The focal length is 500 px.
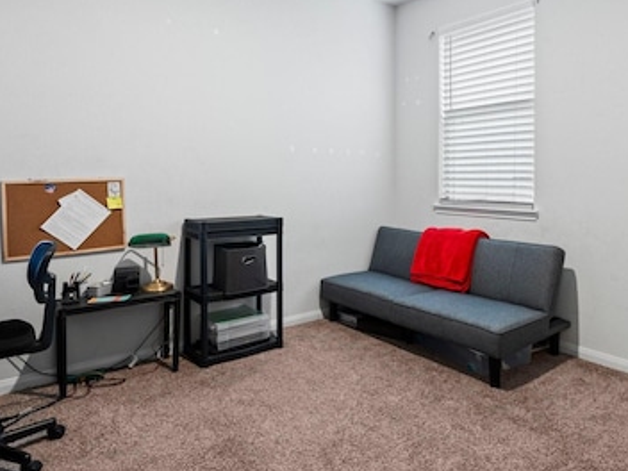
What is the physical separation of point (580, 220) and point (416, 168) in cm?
153

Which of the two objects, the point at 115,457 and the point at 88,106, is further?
the point at 88,106

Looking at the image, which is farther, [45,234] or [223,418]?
[45,234]

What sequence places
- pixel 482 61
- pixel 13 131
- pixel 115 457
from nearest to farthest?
1. pixel 115 457
2. pixel 13 131
3. pixel 482 61

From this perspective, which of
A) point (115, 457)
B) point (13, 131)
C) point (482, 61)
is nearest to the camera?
point (115, 457)

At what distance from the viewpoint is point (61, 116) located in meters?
2.97

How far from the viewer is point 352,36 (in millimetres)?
3974

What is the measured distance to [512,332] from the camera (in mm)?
2643

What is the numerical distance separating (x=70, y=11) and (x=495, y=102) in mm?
2754

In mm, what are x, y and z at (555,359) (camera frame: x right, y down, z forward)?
(1528, 773, 3029)

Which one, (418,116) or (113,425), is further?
(418,116)

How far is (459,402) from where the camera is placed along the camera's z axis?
2549 millimetres

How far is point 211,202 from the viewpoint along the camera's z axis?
3.52m

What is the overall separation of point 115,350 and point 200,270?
0.68m

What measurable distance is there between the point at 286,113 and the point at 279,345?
5.47 ft

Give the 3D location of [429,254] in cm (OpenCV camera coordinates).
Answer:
(86, 13, 361)

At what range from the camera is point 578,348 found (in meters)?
3.03

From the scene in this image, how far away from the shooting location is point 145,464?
2.20 meters

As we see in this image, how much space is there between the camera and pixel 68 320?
3.13 meters

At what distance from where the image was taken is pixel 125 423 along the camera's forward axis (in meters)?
2.55

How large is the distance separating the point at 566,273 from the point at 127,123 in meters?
2.91

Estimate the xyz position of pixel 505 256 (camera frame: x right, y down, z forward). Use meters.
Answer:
(1.27, 0.13, 3.15)

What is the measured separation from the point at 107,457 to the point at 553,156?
2883mm
